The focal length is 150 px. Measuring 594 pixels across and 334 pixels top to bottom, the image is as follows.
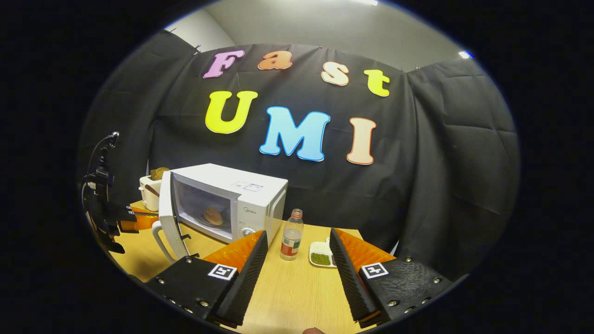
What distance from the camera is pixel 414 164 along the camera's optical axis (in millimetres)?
676

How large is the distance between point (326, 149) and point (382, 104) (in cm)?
51.3

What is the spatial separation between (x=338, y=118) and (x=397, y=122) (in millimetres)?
397

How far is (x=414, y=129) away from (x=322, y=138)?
23.52 inches

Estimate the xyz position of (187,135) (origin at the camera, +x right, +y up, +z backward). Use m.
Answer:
(-0.742, 0.268, -0.783)

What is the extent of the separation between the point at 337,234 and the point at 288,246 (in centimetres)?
34.7

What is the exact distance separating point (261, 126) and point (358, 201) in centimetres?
73.4

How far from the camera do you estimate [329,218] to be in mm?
813

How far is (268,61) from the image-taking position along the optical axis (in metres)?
0.77

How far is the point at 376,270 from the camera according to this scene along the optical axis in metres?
0.06

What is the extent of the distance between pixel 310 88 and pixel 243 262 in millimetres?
940

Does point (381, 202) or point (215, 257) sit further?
point (381, 202)

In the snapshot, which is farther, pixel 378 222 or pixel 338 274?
pixel 378 222

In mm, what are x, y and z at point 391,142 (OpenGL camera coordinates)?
(558, 187, -742)

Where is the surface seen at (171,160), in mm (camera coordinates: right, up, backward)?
(-885, 82, -769)

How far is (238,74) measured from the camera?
30.56 inches

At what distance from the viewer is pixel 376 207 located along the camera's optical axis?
30.40 inches

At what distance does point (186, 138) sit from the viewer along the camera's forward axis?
30.86 inches

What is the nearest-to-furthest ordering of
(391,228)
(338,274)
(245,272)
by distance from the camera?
(245,272)
(338,274)
(391,228)

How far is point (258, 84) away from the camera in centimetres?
78.2

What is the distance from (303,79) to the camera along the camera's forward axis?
0.77 metres

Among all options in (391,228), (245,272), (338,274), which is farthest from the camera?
(391,228)

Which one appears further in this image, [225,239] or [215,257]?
[225,239]
